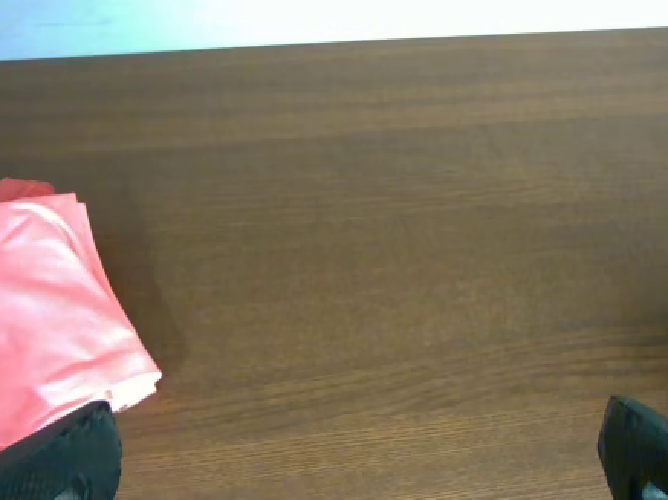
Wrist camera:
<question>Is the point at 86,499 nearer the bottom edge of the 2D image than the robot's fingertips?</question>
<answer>yes</answer>
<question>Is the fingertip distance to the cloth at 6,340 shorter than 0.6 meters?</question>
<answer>yes</answer>
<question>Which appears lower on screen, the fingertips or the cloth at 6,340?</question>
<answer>the fingertips</answer>
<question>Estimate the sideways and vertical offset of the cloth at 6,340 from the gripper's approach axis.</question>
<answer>0.215 meters to the left; 0.106 meters down</answer>
